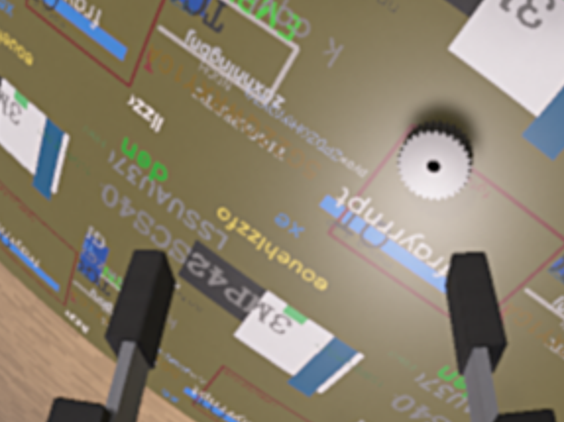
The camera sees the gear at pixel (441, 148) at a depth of 22.0cm.
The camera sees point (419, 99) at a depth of 22.9cm.
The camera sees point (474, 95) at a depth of 21.7cm.
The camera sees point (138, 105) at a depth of 29.5cm.
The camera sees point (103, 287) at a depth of 40.0cm.
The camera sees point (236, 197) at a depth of 29.9cm.
